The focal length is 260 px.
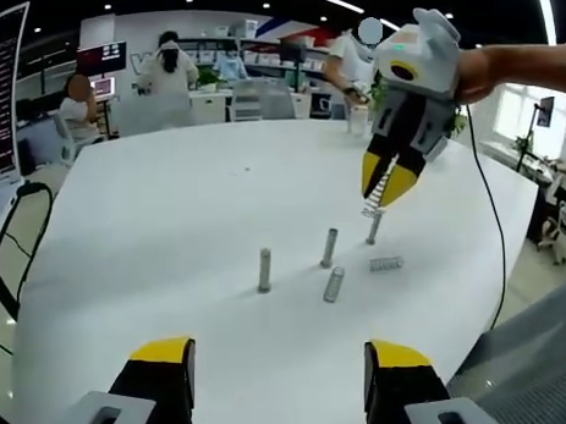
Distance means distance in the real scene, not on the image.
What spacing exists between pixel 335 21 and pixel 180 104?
5849 mm

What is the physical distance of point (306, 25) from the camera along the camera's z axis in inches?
196.65

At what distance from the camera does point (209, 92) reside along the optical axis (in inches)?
123.04

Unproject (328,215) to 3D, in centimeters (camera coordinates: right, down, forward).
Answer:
(8.3, 0.6, 47.0)

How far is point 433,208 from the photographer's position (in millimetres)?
543

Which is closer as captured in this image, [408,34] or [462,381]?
[408,34]

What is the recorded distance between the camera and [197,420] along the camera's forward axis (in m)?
0.156

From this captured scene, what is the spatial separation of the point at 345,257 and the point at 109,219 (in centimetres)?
41.7

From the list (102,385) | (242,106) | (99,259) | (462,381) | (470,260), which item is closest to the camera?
(102,385)

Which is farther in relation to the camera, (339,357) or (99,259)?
(99,259)

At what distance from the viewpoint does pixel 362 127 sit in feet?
3.547

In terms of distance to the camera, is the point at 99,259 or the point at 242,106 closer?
the point at 99,259

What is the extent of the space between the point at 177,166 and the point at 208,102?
8.240 ft

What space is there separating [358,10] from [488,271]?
5375mm

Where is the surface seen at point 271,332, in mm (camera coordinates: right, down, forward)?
(-12, 126, 249)

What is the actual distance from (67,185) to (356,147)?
972 mm

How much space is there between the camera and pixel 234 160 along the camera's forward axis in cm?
69.2

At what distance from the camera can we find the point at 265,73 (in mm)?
4992

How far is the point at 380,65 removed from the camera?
0.205m

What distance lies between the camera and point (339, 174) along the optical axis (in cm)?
66.4

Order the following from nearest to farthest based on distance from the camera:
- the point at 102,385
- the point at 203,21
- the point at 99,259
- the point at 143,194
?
the point at 102,385
the point at 99,259
the point at 143,194
the point at 203,21

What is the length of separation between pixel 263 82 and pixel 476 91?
2.966m

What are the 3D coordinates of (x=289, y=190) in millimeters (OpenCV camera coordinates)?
(13, -47, 549)
